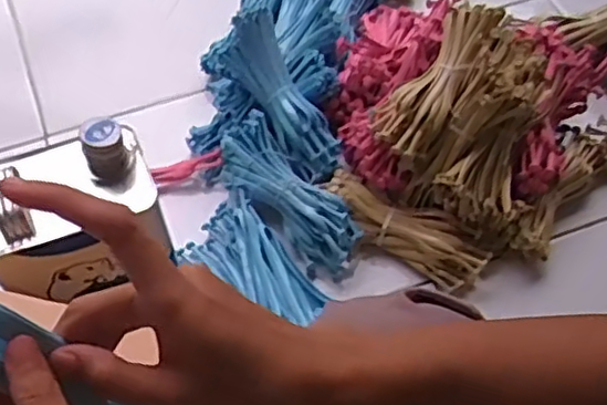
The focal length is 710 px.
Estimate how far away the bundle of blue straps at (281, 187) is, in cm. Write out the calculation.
Edges: (226, 132), (348, 264)
Actual size ≈ 22.2 cm
Apparent size = sqrt((348 - 226)^2 + (264 - 132)^2) = 180 px
Distance = focal length * actual size / apparent size = 710 * 22.2 / 180 = 87.6 cm
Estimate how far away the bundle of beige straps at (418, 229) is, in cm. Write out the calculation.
Edges: (328, 184), (481, 275)
Actual size ≈ 22.2 cm
Apparent size = sqrt((481 - 328)^2 + (275 - 184)^2) = 178 px
Distance = focal length * actual size / apparent size = 710 * 22.2 / 178 = 88.6 cm
